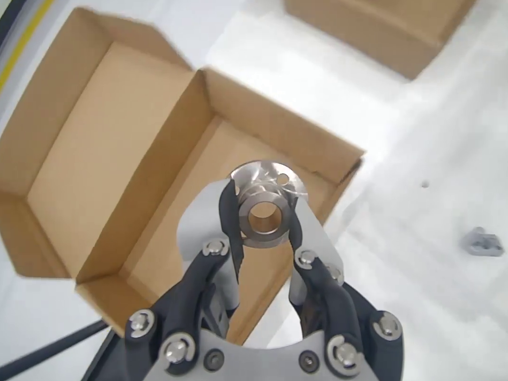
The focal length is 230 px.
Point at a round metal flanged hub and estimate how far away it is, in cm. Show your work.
Location: (265, 185)
Edges: (263, 160), (280, 243)
Size in pixels = sqrt((280 - 263)**2 + (243 - 160)**2) = 85 px
Real size ~ 5.1 cm
Distance = focal length * real size / size in pixels = 230 * 5.1 / 85 = 13.8 cm
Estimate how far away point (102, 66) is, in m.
0.325
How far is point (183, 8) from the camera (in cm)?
89.5
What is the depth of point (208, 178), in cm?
31.6
